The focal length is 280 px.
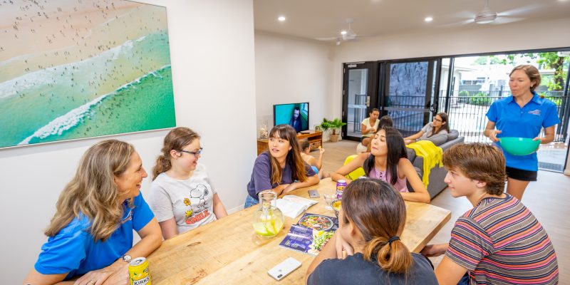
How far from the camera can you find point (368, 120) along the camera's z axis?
5.76 m

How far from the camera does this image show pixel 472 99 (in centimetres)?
688

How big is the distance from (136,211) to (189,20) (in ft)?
6.13

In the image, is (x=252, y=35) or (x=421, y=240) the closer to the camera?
(x=421, y=240)

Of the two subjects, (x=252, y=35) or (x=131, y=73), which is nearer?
(x=131, y=73)

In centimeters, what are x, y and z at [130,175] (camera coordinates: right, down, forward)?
(-62, 13, 113)

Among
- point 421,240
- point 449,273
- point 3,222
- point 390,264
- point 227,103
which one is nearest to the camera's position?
point 390,264

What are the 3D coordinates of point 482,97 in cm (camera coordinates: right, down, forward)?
(478, -110, 682)

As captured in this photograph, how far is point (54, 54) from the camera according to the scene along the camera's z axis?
6.08ft

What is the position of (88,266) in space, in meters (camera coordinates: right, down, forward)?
(-0.75, 0.47, 1.07)

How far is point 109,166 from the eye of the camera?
1063mm

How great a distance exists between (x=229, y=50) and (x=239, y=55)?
13 centimetres

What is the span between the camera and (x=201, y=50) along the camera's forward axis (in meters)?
2.62

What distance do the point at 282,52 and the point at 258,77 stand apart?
0.86 metres

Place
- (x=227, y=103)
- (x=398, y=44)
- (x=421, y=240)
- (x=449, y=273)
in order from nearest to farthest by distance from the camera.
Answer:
1. (x=449, y=273)
2. (x=421, y=240)
3. (x=227, y=103)
4. (x=398, y=44)

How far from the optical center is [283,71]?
19.7ft

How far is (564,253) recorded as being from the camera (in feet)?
7.84

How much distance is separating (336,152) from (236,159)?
3.46m

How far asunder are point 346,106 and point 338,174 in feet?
17.7

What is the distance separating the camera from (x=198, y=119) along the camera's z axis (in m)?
2.69

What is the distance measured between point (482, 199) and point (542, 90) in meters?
6.22

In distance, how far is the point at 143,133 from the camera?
235 centimetres

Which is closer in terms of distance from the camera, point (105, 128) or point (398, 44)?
point (105, 128)
